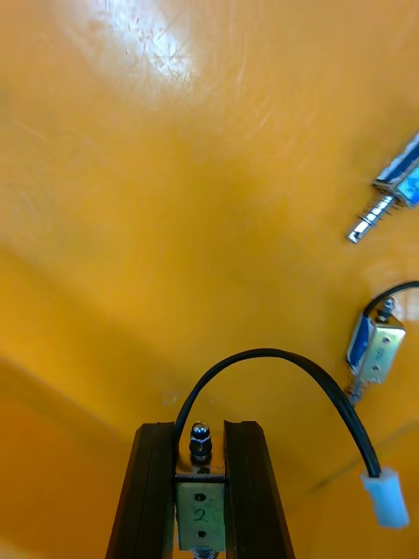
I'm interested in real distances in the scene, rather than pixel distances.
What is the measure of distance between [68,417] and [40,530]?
0.051 metres

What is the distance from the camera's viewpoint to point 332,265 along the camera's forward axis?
15.3 centimetres

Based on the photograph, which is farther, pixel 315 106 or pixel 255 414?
pixel 255 414

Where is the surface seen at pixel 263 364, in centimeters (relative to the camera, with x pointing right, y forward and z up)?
(3.1, 17.2, -4.7)

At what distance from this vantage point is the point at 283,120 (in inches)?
5.20

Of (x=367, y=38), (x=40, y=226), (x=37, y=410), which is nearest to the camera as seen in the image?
(x=367, y=38)

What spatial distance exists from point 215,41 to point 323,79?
0.042 meters

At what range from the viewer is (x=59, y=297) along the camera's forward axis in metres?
0.158

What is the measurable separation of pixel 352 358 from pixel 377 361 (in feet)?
0.040

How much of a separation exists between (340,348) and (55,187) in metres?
0.150

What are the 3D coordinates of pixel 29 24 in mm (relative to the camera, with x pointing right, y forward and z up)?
(-61, 120, 87)

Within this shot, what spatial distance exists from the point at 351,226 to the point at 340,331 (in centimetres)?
5.2

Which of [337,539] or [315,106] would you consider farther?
[337,539]

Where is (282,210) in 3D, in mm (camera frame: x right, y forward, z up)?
(34, 144, 25)

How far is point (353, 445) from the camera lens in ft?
0.635

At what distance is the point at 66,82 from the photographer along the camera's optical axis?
12.6cm

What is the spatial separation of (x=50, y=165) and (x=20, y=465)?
128 mm

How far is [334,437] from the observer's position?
0.191 meters

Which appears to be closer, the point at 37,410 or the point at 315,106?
the point at 315,106

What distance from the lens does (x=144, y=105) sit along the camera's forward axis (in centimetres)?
12.9

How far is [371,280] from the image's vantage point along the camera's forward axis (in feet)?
0.512

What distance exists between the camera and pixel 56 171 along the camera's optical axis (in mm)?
138

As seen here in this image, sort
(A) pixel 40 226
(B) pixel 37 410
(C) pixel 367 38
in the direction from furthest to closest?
(B) pixel 37 410, (A) pixel 40 226, (C) pixel 367 38
